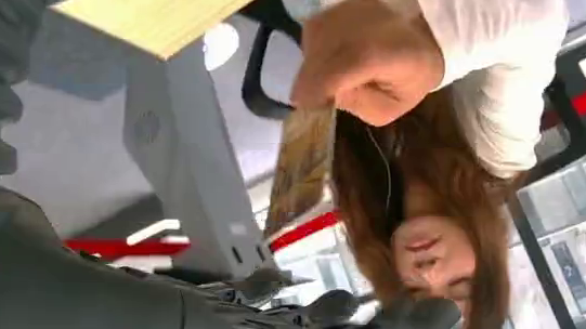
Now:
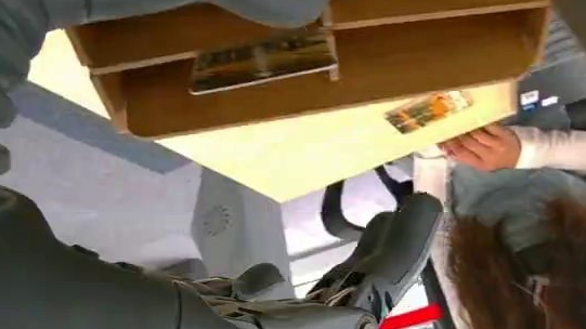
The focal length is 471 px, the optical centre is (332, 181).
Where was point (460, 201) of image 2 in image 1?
hidden
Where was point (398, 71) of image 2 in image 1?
out of view
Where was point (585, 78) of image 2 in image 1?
out of view
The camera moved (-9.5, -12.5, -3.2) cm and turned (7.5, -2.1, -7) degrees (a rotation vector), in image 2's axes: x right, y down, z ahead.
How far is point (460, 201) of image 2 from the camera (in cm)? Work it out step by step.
Match in image 1: hidden, so can't triangulate
Depth ≈ 90.4 cm
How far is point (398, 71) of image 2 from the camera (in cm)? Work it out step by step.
Match in image 1: out of view, so can't triangulate
Depth ≈ 22.0 cm
